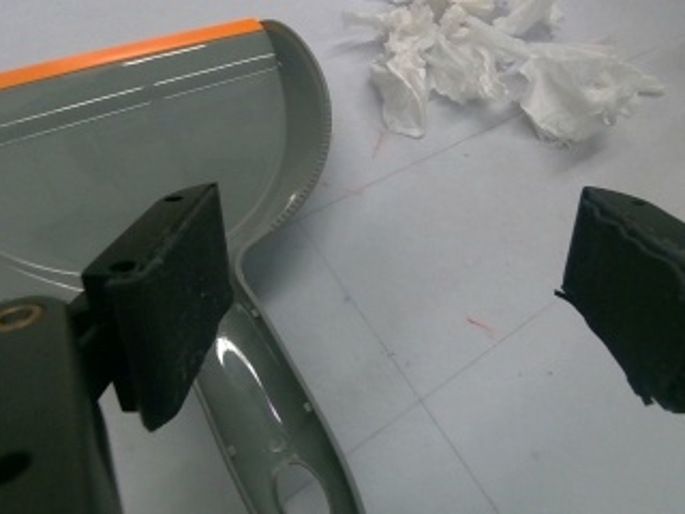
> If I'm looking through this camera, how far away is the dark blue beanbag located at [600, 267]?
I don't see a dark blue beanbag.
